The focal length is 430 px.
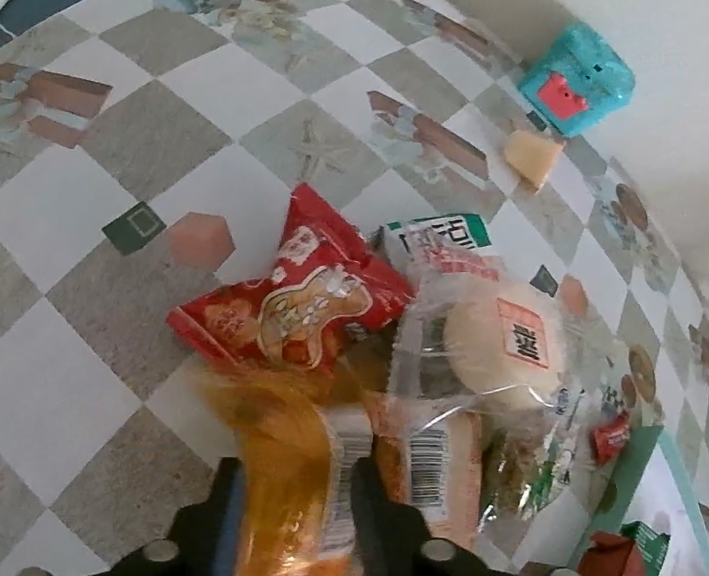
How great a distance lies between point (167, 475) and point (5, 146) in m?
0.19

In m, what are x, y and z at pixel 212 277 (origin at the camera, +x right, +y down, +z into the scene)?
(-0.062, -0.006, 0.183)

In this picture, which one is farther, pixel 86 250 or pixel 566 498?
pixel 566 498

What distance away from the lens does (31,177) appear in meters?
0.16

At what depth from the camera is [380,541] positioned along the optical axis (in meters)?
0.08

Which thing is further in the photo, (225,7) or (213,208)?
(225,7)

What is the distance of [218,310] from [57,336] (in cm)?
7.2

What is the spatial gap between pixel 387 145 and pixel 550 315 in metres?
0.14

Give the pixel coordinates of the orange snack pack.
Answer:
(289, 475)

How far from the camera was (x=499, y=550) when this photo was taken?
0.19 meters

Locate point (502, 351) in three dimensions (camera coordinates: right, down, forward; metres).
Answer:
(0.055, 0.021, 0.150)

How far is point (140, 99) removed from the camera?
201 millimetres

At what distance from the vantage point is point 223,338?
6.00 inches

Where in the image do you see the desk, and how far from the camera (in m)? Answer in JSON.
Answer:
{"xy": [29, 313], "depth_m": 0.144}

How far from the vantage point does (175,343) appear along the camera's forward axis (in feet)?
0.55

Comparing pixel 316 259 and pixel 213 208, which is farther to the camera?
pixel 213 208

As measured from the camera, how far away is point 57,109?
0.18 meters

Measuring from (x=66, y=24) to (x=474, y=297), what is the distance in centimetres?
29.7

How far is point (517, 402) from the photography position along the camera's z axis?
0.517 ft
